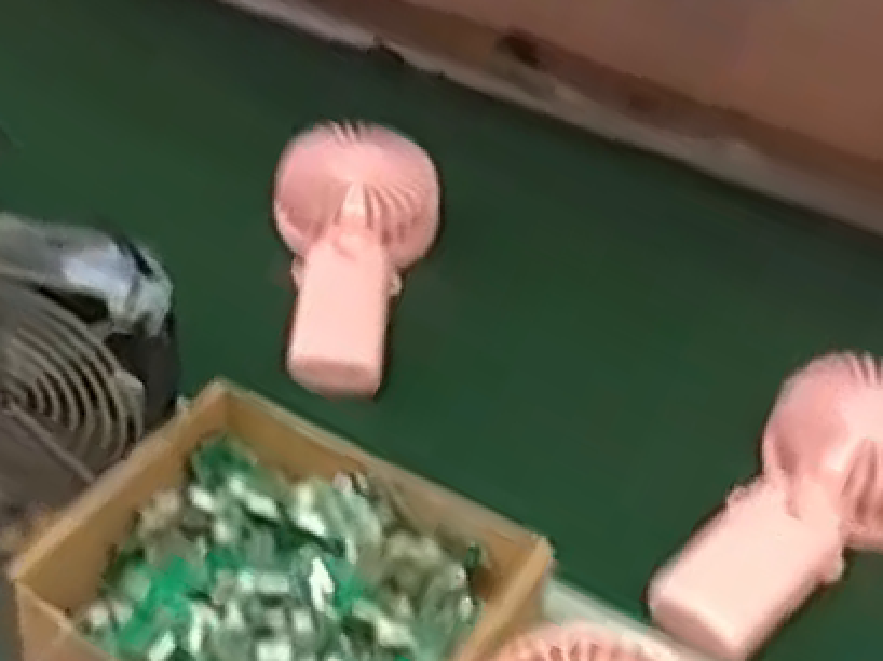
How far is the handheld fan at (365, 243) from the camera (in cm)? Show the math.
Endpoints: (356, 124), (356, 397)
Actual size ≈ 14.1 cm
Size in the image = 397 − 124 = 273 px
Focal length ≈ 1460 px
Distance = focal length × actual size / size in the image = 1460 × 14.1 / 273 = 75.4 cm
